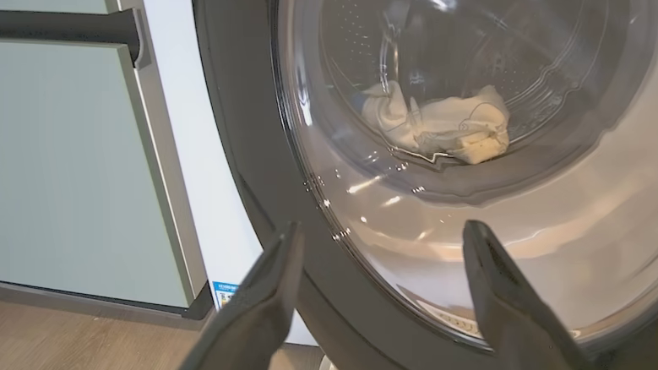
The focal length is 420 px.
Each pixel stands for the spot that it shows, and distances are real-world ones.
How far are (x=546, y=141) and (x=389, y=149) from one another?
0.17 m

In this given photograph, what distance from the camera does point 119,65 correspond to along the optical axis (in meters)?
0.43

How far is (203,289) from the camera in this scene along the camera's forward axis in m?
0.66

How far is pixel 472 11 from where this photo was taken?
0.40 meters

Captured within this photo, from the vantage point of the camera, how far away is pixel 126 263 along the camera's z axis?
61.5cm

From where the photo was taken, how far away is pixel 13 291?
82.5 centimetres

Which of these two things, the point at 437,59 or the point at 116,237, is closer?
the point at 437,59

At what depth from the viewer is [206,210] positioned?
1.711 feet

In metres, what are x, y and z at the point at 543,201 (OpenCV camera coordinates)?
(0.231, 0.019, 0.425)

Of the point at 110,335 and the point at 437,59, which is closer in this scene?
the point at 437,59

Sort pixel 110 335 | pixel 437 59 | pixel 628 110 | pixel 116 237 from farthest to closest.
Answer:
pixel 110 335 > pixel 116 237 > pixel 437 59 > pixel 628 110

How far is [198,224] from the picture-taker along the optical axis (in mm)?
539

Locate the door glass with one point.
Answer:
(503, 3)

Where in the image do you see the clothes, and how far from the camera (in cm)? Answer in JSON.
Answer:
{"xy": [444, 125], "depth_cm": 48.7}

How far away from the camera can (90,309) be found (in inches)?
30.97

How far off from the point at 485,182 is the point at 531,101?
0.341ft

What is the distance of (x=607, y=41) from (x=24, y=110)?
603 millimetres

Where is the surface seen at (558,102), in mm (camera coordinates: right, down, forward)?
(241, -86, 409)

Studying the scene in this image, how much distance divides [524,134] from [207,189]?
1.214 feet
